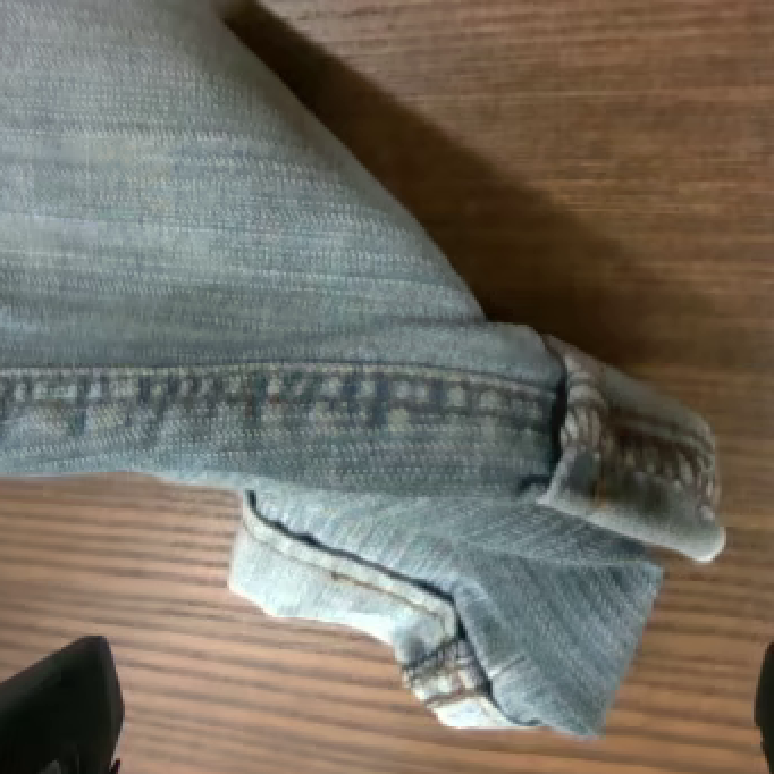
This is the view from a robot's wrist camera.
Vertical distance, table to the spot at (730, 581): 0.0 cm
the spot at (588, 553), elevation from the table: 3.3 cm
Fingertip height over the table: 6.4 cm
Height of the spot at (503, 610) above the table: 3.2 cm
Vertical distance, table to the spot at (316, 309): 3.3 cm
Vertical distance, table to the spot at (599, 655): 3.2 cm
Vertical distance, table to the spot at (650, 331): 0.0 cm
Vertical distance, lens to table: 13.3 cm
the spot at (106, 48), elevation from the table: 2.4 cm
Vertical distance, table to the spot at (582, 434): 3.5 cm
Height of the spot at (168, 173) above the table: 3.0 cm
